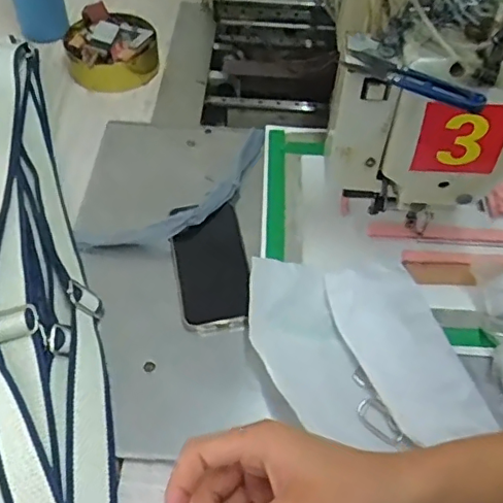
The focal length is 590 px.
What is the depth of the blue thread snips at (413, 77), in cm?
42.9
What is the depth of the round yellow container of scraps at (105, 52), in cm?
79.6
